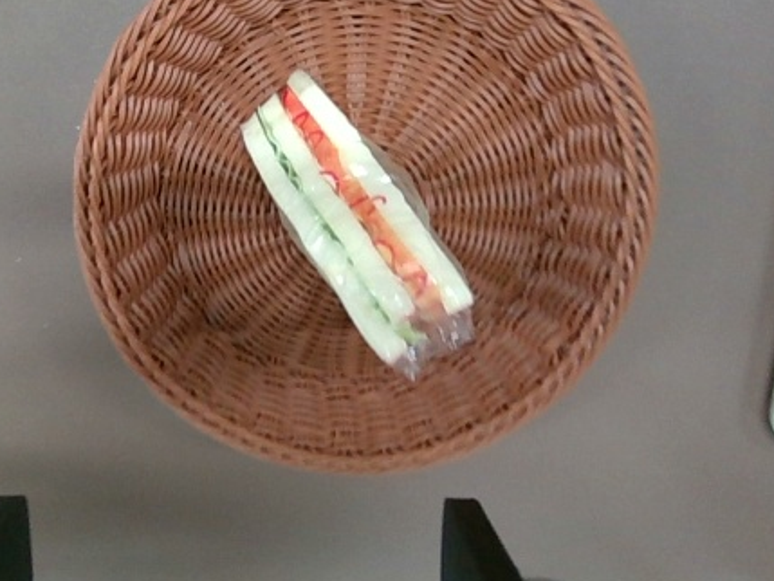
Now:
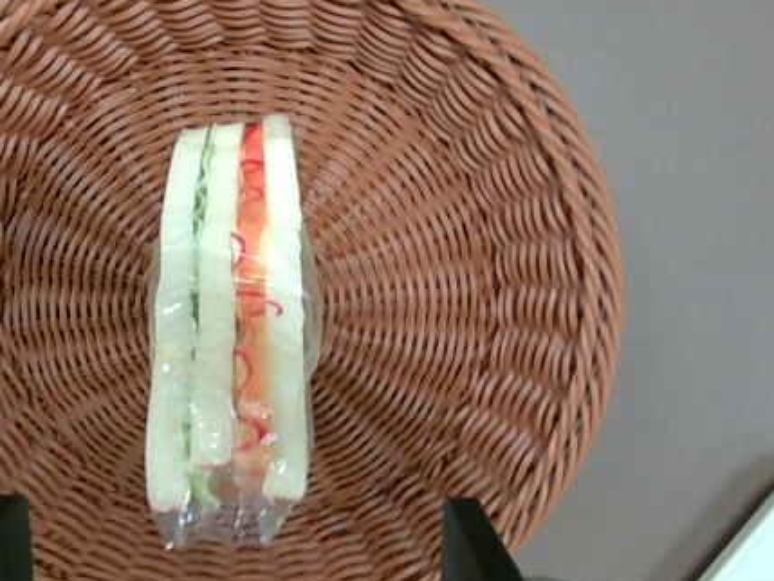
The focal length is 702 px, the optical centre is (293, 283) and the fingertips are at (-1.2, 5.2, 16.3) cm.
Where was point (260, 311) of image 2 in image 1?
[372, 207]
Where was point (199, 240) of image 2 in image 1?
[303, 190]
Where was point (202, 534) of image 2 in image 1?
[428, 357]
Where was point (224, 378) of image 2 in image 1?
[378, 262]
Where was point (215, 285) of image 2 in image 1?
[334, 211]
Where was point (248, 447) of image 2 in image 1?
[420, 293]
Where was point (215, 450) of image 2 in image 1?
[402, 307]
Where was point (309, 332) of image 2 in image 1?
[411, 200]
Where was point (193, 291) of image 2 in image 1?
[323, 223]
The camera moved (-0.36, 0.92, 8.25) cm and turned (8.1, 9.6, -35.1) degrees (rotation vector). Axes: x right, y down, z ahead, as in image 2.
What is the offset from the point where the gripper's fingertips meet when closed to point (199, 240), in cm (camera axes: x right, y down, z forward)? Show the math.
Same point in image 1: (303, 190)
Lens distortion: small
With the camera's turn undone = (303, 190) rotated by (-8.1, -9.6, 35.1) degrees = (214, 271)
Shift in y = 271 - 240 = 31 px
Pixels from centre = 271 - 283 = -12 px
Depth = (focal length · move down - pixels from centre · move ahead) / shift = (702 · 0.92 - (-12) · 8.25) / 31 = (645.84 - (-99)) / 31 = 744.84 / 31 = 24.0 cm
Right of the camera = (x - centre x) · depth / focal length = (199 - 293) · 24.0 / 702 = -3.2 cm
Down from the camera = (y - centre y) · depth / focal length = (240 - 283) · 24.0 / 702 = -1.5 cm
From the fingertips = (right, down, depth) - fingertips = (-3.2, -1.5, 24.0) - (-1.2, 5.2, 16.3) = (-2.0, -6.7, 7.7) cm
Would the fingertips close on that exact spot? no
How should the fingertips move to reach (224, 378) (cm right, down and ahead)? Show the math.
Same point in image 1: (378, 262)
Lens distortion: small, but the shift is too small to rely on once the turn is undone
Depth ≈ 21.5 cm
Right of the camera = (x - centre x) · depth / focal length = (224 - 293) · 21.5 / 702 = -2.1 cm
Down from the camera = (y - centre y) · depth / focal length = (378 - 283) · 21.5 / 702 = 2.9 cm
From the fingertips = (right, down, depth) - fingertips = (-2.1, 2.9, 21.5) - (-1.2, 5.2, 16.3) = (-0.9, -2.3, 5.2) cm
Would the fingertips close on that exact spot? no
